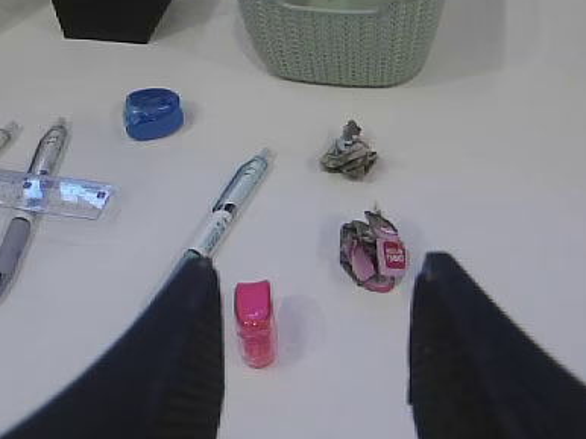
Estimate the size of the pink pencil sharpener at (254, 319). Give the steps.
Actual size ≈ 4.4 cm
Edges: (250, 283), (261, 366)
Apparent size = √((261 - 250)² + (366 - 283)²) = 84 px
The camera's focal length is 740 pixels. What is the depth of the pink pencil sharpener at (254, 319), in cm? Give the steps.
Distance = focal length · actual size / apparent size = 740 · 4.4 / 84 = 38.8 cm
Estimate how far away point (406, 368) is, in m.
0.386
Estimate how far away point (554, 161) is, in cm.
48.9
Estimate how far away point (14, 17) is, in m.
0.639
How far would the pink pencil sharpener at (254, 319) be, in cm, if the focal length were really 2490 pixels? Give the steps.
Distance = focal length · actual size / apparent size = 2490 · 4.4 / 84 = 130.4 cm
